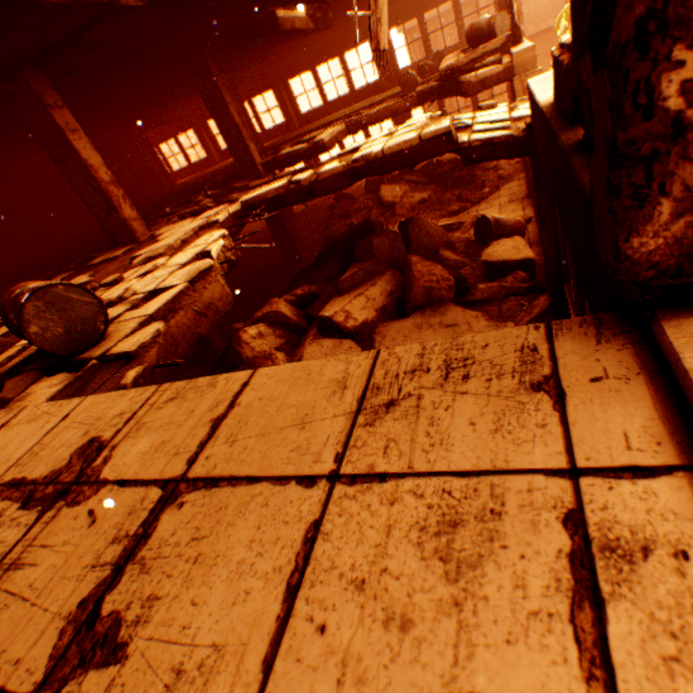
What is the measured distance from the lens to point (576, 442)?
85cm

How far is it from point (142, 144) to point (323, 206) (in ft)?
26.2

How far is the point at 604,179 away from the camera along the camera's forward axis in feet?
2.93

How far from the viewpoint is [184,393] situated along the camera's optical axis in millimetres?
1777

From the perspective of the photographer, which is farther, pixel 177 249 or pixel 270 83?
pixel 270 83

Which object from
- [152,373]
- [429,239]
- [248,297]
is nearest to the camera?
[152,373]

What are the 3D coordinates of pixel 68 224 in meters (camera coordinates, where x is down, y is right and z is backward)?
(-4.20, -9.53, -14.56)

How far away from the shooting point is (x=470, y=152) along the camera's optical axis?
5.54 m

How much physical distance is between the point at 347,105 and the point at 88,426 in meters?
20.6

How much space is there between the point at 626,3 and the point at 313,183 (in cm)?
617

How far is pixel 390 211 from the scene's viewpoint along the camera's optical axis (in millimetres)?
12126

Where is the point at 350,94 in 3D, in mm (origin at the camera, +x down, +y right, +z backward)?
(-11447, 224, -18697)

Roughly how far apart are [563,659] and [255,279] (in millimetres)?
13461

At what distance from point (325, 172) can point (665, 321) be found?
602 centimetres

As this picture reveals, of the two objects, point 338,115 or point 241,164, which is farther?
point 338,115

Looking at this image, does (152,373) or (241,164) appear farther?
(241,164)

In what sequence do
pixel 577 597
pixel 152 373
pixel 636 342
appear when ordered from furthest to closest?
pixel 152 373
pixel 636 342
pixel 577 597

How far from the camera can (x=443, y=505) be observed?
0.85 m

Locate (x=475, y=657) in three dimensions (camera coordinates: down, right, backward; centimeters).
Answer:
(49, 21, -62)

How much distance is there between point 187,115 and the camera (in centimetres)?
2055

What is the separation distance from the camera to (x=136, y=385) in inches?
97.2

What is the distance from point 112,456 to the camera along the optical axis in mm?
1580

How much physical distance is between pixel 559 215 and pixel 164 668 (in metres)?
3.37
